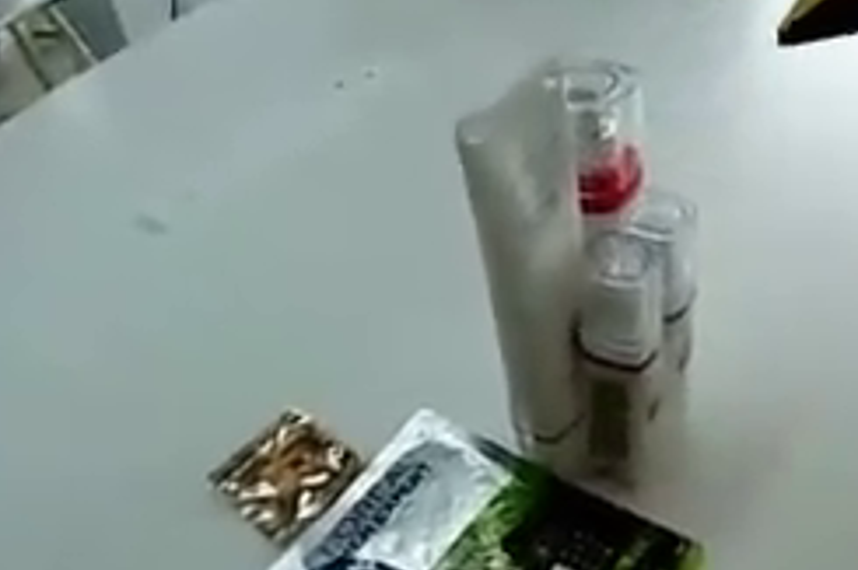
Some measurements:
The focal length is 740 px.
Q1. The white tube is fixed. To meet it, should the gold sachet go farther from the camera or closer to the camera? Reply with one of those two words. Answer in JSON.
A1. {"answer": "closer"}

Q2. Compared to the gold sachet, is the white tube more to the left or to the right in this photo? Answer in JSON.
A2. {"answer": "right"}

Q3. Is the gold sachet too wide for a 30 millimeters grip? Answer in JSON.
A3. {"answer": true}

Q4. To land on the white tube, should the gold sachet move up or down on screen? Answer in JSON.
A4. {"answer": "up"}

